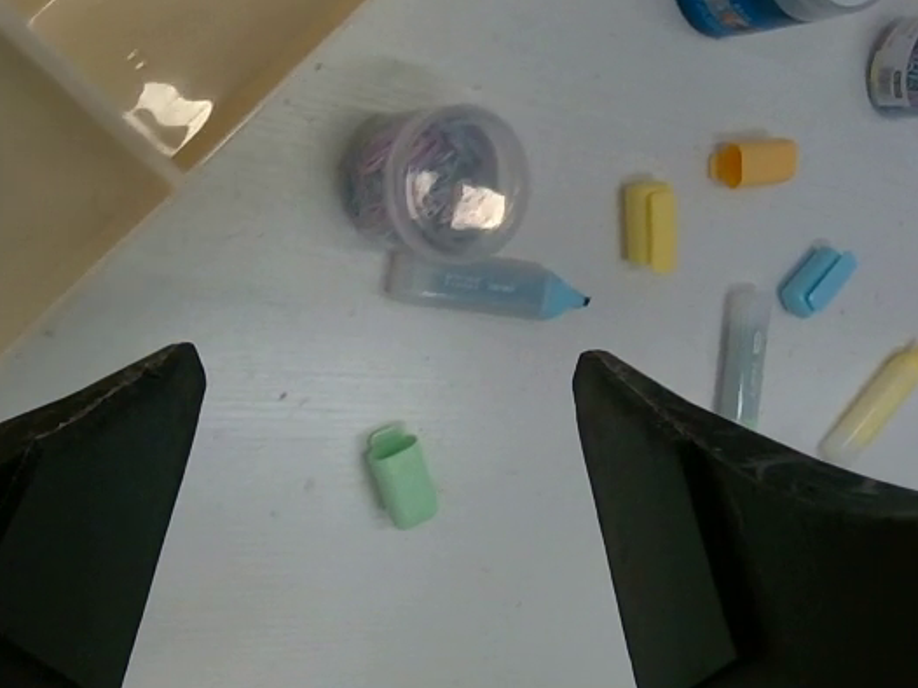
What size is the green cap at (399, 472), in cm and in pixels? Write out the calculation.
Real size ≈ 4.6 cm
Endpoints: (385, 429), (418, 524)
Apparent size = sqrt((418 - 385)^2 + (524 - 429)^2) = 101 px
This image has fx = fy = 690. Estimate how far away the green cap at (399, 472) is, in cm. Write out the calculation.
Depth = focal length * real size / apparent size = 690 * 4.6 / 101 = 31.4 cm
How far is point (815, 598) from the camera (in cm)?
6.0
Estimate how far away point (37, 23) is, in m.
0.235
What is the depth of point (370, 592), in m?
0.330
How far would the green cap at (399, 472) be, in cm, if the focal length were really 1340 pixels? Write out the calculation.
Depth = focal length * real size / apparent size = 1340 * 4.6 / 101 = 61.0 cm
